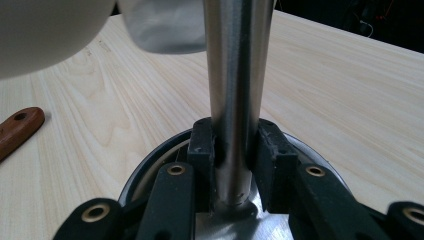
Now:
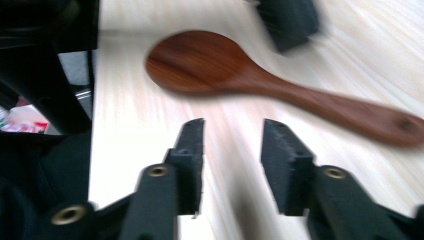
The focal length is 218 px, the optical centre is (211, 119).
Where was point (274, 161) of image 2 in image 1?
on the gripper
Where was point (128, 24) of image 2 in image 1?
out of view
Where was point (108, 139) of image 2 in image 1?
out of view
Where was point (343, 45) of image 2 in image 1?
[80, 109]
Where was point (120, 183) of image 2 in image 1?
out of view
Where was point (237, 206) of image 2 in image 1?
out of view
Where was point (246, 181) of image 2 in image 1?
out of view
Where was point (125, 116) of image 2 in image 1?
out of view
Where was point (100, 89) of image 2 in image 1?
out of view
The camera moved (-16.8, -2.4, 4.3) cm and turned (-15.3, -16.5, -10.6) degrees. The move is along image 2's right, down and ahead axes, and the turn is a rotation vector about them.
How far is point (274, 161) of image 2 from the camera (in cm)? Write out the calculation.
Same point in image 1: it moves with the camera, so can't triangulate
Depth ~ 8.3 cm
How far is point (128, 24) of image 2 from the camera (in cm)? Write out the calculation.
Same point in image 1: out of view, so can't triangulate
Depth ~ 25.4 cm
